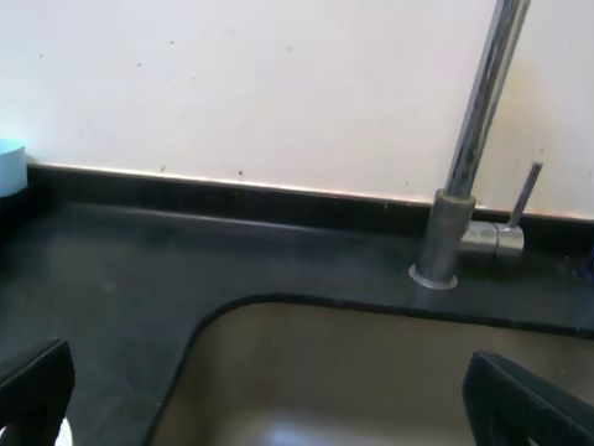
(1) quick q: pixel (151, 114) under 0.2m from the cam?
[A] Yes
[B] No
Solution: B
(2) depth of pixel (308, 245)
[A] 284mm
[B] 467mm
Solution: B
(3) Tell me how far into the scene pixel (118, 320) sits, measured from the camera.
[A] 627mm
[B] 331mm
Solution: B
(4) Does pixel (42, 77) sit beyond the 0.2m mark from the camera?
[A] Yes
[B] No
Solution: A
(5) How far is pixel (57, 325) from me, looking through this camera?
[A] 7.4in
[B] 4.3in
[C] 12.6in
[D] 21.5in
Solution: C
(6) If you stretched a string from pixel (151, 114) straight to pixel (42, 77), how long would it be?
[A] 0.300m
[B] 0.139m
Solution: B
